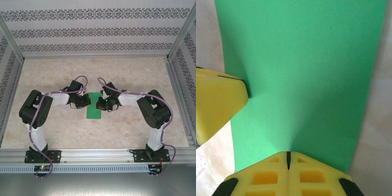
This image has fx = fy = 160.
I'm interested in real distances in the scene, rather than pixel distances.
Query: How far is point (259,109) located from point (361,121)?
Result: Looks like 2.4 in.
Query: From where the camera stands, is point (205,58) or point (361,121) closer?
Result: Point (361,121) is nearer.
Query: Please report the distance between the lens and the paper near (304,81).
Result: About 3.1 in.
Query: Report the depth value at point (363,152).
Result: That's 2.8 in.
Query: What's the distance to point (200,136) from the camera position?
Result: 3.2 in, roughly.
